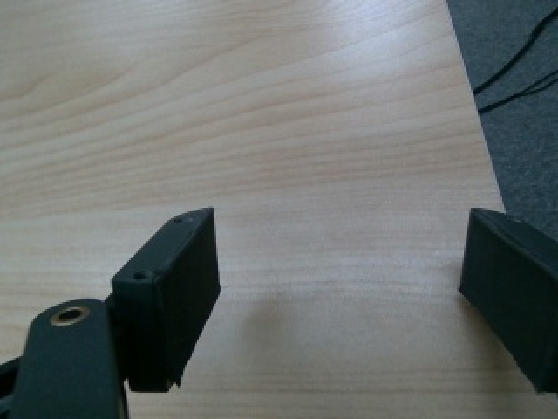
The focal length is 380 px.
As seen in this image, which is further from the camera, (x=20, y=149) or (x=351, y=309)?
(x=20, y=149)

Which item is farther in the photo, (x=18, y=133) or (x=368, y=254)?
(x=18, y=133)

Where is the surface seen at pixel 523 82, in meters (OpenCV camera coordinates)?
(0.659, -0.340, 0.962)

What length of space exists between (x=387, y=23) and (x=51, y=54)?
179 millimetres

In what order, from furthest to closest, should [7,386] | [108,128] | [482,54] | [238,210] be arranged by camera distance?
[482,54]
[108,128]
[238,210]
[7,386]

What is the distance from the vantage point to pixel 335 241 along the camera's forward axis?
0.400 feet

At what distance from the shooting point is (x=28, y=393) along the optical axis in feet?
0.173

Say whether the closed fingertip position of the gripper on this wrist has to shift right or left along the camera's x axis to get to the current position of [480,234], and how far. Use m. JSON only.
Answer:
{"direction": "right", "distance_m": 0.026}

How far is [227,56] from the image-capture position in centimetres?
17.9

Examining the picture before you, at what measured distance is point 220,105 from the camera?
165mm

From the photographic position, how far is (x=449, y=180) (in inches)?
4.79

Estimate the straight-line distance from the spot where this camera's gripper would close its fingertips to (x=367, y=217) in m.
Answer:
0.017

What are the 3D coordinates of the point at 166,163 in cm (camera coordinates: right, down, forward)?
(-4.5, -1.9, 15.6)

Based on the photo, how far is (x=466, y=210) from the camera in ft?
0.379

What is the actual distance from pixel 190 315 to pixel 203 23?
0.542 ft

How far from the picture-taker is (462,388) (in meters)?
0.094

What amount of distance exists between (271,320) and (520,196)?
2.990ft

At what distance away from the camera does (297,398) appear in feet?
0.339

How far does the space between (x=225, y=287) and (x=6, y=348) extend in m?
0.078

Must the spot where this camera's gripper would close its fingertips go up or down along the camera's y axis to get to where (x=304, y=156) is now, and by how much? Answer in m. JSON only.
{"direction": "up", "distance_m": 0.026}

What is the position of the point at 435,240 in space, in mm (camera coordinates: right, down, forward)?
(48, 9, 114)

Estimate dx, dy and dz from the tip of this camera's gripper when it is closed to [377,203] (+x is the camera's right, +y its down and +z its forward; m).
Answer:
(0.015, -0.008, 0.013)

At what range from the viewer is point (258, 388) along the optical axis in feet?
0.352

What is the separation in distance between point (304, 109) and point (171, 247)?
3.68 inches

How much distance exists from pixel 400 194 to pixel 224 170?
0.066 meters

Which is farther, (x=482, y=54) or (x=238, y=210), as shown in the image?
(x=482, y=54)

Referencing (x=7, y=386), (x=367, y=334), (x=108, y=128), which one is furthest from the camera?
(x=108, y=128)
